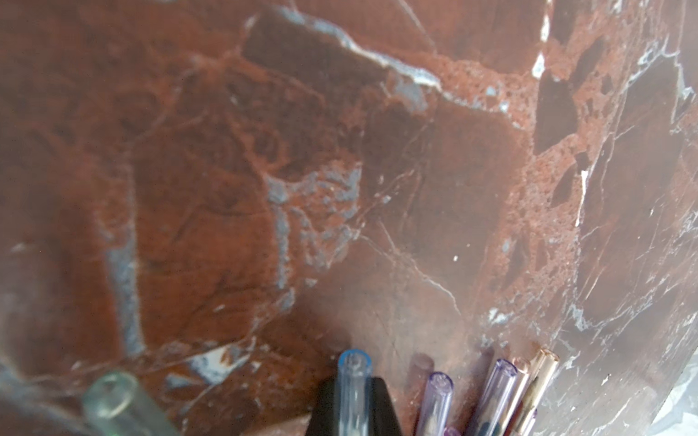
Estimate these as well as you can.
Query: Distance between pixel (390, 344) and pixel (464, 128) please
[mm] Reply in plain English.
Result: From pixel (390, 344) to pixel (464, 128) it is 68 mm.
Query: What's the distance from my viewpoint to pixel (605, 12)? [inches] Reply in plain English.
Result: Pixel (605, 12) appears at a camera distance of 4.0 in.
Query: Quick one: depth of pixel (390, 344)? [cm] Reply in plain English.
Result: From the lens, pixel (390, 344) is about 10.3 cm away.
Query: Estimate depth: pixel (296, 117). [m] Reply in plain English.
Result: The depth of pixel (296, 117) is 0.064 m.
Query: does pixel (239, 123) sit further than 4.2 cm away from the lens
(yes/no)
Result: yes
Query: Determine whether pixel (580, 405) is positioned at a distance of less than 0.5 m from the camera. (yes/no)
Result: yes
